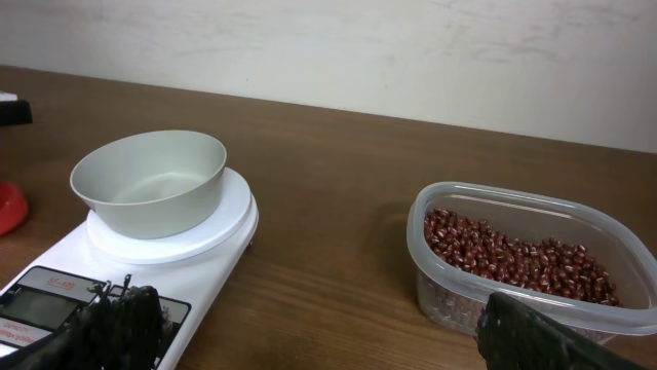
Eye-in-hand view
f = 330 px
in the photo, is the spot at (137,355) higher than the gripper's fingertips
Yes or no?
No.

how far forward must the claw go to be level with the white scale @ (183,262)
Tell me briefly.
The white scale @ (183,262) is 14.6 cm ahead.

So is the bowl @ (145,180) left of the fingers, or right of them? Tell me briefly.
It's left for the bowl @ (145,180).

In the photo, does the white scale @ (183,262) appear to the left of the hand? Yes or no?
Yes.

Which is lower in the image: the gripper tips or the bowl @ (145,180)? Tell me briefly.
In the image, the gripper tips appear lower than the bowl @ (145,180).

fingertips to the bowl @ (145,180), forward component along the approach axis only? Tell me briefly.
The bowl @ (145,180) is 22.7 cm ahead.

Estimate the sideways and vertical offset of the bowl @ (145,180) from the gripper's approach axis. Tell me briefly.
Go 18.0 cm to the left and 6.2 cm down.

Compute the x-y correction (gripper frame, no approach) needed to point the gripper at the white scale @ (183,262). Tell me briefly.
You'd move 11.7 cm to the left and 9.9 cm down.

